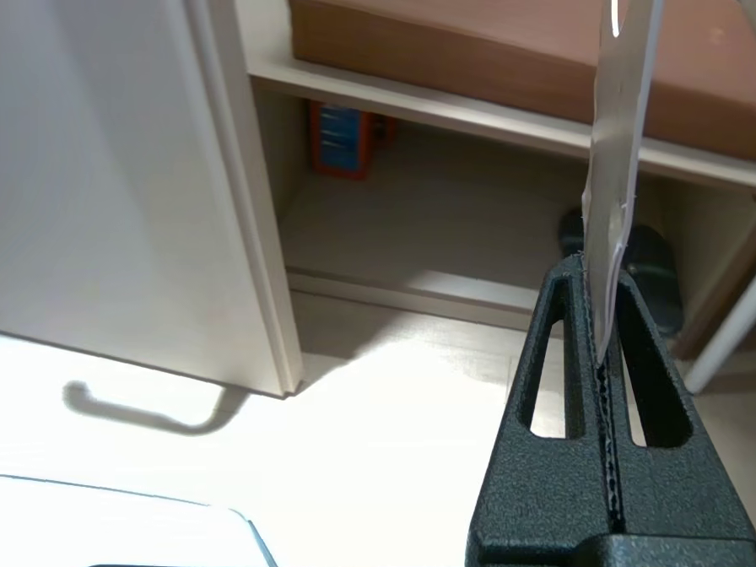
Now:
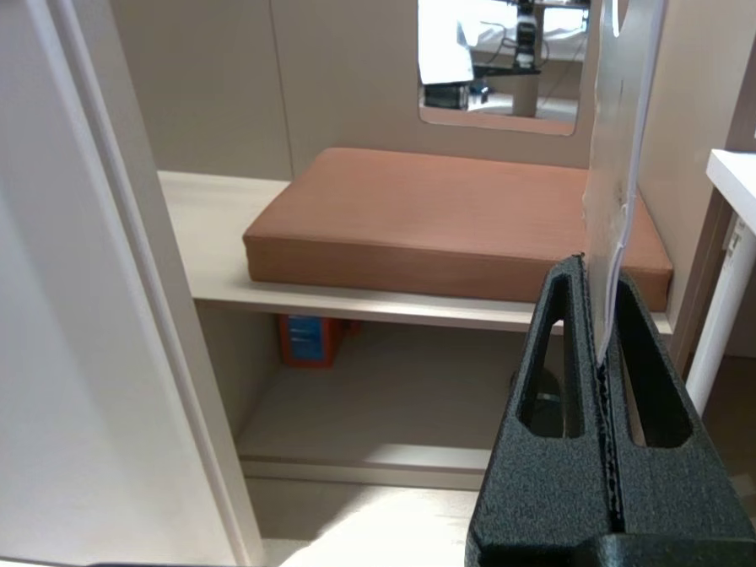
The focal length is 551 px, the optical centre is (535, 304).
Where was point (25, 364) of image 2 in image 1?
[36, 119]
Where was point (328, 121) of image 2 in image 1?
out of view
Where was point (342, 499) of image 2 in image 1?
[379, 321]
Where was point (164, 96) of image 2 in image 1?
out of view
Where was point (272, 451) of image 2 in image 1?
[306, 264]
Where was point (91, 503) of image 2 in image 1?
[121, 294]
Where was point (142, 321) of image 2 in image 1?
[188, 79]
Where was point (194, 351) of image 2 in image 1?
[247, 131]
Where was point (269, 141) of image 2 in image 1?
out of view
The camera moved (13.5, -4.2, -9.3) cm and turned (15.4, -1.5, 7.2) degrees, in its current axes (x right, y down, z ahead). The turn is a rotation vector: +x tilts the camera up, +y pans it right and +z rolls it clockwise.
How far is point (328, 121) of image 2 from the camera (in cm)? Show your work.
In image 1: out of view, so can't triangulate
Depth by eye ~ 118.6 cm
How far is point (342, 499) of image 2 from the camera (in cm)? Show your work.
In image 1: (379, 321)
Lens distortion: small
With the camera's turn undone = (379, 321) rotated by (-15.4, 1.5, -7.2) degrees = (400, 493)
Disparity in x = 400 - 342 = 58 px
Pixels from centre = 400 - 535 = -135 px
Depth = (focal length * move right - pixels from centre * move ahead) / disparity = (551 * 13.5 - (-135) * (-9.3)) / 58 = (7438.5 - 1255.5) / 58 = 6183 / 58 = 106.6 cm
